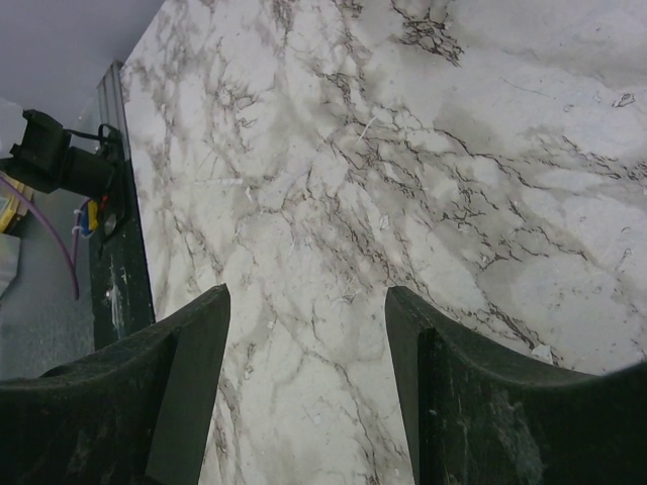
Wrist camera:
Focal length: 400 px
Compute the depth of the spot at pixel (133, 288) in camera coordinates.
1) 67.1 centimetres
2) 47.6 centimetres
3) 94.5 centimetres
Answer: 2
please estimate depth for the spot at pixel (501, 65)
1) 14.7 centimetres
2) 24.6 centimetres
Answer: 2
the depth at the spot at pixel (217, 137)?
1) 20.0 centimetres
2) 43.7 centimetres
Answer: 2
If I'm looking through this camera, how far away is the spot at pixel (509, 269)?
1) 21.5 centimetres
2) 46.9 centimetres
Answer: 1
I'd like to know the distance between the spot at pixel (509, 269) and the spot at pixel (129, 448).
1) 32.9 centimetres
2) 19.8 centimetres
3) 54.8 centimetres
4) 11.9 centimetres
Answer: 2
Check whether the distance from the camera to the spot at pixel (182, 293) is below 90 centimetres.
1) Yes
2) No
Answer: 1
